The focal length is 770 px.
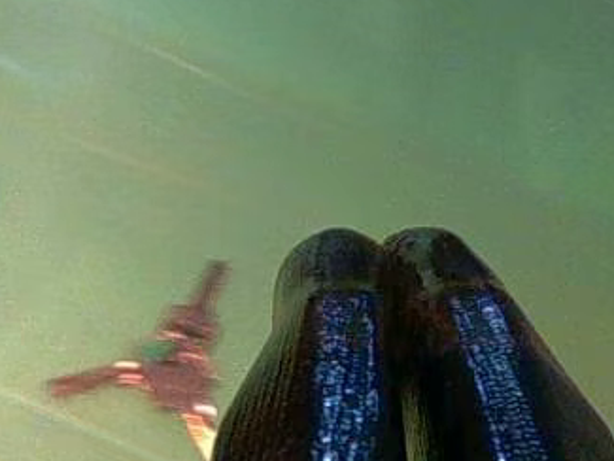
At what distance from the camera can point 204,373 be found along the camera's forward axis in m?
0.266

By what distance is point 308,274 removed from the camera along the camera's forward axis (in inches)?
3.31

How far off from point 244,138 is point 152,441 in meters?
0.141

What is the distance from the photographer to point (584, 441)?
0.063m

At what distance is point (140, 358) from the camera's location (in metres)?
0.263

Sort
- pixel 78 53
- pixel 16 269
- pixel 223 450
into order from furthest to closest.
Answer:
1. pixel 78 53
2. pixel 16 269
3. pixel 223 450

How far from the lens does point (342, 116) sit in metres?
0.364

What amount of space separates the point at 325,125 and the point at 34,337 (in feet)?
0.537

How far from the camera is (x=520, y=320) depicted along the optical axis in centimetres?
7.3

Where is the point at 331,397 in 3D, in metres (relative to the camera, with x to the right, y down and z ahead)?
(0.002, 0.014, 0.064)

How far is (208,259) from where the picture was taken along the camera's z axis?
0.964ft

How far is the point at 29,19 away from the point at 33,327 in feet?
0.506

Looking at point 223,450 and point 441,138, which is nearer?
point 223,450

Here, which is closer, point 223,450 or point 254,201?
point 223,450

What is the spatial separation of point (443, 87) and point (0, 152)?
220 millimetres

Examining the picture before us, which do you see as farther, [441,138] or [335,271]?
[441,138]

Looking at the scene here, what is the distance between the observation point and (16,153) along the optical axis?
0.297m

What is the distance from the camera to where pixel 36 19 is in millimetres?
342

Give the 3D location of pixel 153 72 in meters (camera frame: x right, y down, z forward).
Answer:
(-0.069, -0.071, 0.345)

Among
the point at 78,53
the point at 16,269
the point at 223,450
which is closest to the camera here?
the point at 223,450

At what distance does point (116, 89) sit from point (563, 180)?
221mm

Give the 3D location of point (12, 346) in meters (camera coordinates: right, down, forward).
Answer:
(-0.096, 0.038, 0.253)

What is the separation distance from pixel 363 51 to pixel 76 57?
145 mm
